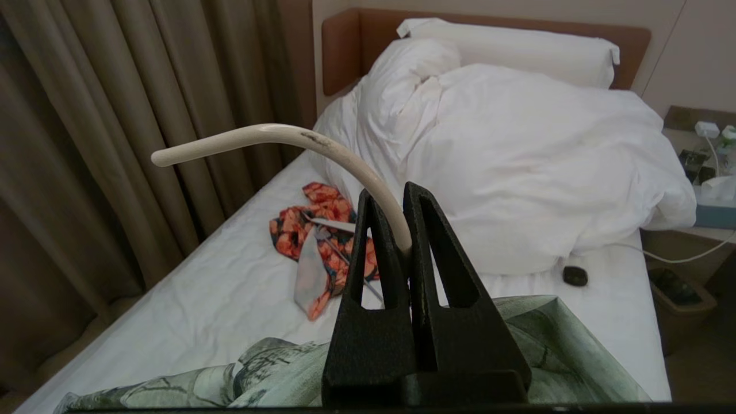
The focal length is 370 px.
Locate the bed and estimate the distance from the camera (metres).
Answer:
(190, 299), 0.941 metres

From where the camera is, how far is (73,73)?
1.127 m

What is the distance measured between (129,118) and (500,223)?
1.276 metres

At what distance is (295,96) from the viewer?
1.866m

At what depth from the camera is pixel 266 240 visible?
42.78 inches

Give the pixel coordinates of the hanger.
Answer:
[275, 135]

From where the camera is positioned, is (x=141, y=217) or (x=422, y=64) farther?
(x=141, y=217)

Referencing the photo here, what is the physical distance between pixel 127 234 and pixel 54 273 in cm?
26.8

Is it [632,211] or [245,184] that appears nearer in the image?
[632,211]

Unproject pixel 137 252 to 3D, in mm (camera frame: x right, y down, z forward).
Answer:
(-936, 176, 1510)

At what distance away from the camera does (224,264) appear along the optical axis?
1020 millimetres

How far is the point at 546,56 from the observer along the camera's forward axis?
1.165 meters

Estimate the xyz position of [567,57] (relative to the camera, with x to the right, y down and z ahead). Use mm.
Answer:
(626, -474, 1149)

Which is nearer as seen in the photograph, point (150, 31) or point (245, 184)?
point (150, 31)

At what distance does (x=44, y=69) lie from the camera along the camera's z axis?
112.4cm

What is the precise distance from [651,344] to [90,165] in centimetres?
169.9

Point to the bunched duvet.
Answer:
(517, 161)

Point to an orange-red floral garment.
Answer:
[305,230]

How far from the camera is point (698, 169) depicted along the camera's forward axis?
4.299ft

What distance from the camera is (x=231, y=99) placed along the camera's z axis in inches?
70.01

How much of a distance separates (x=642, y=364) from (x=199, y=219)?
5.448 ft
